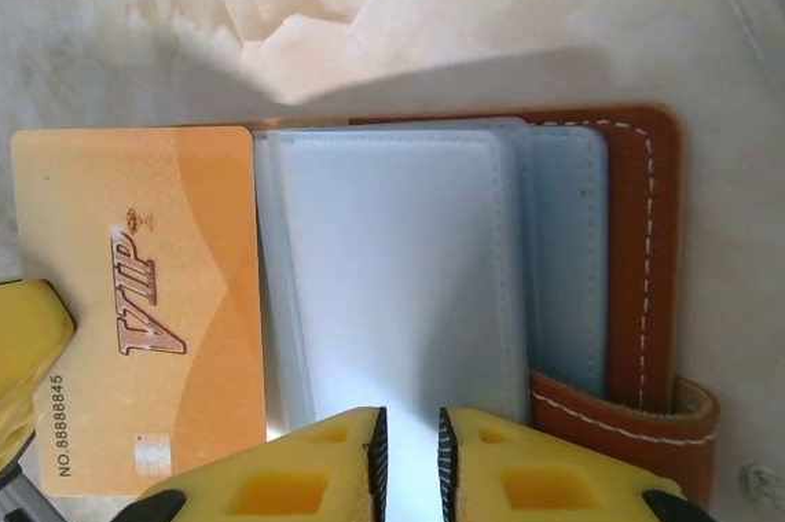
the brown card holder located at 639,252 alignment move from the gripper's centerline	right 3 cm / up 4 cm
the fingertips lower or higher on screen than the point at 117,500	higher
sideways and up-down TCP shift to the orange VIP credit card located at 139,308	left 6 cm / up 0 cm
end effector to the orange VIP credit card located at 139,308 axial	3 cm
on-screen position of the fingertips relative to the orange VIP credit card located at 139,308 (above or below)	below
